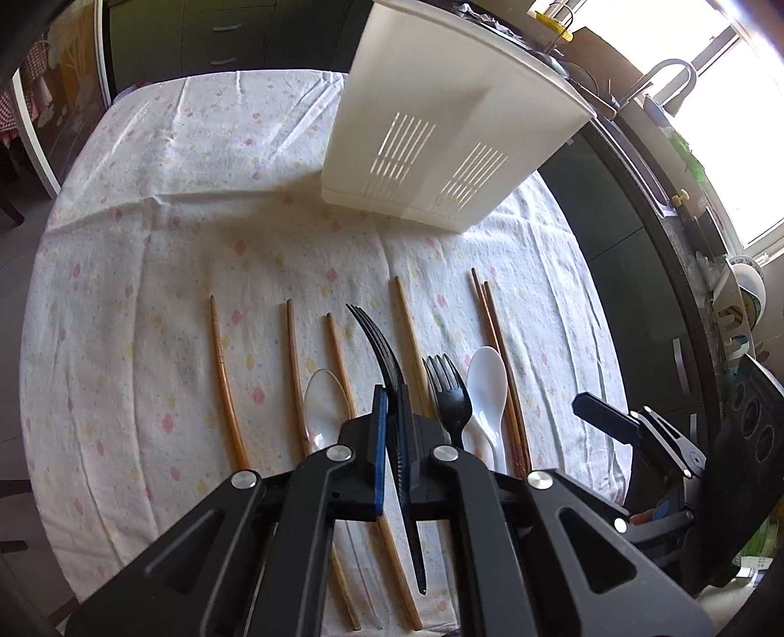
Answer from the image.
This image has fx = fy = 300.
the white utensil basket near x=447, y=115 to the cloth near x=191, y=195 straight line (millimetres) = 189
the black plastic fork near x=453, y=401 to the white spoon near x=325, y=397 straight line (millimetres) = 83
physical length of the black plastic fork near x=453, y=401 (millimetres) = 55
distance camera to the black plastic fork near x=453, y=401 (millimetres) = 191
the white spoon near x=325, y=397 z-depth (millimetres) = 173
